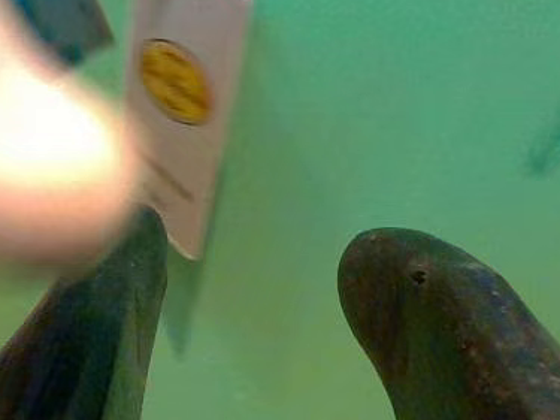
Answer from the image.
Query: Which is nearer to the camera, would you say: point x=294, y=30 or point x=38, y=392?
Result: point x=38, y=392
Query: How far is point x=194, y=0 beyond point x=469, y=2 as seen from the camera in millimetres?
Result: 25
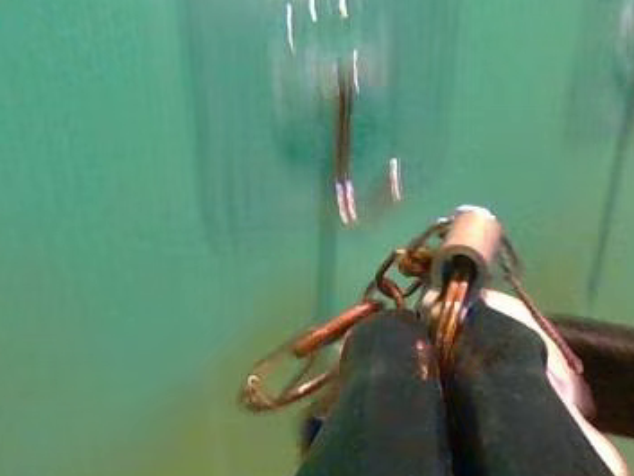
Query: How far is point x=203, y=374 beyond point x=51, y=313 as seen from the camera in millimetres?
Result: 23
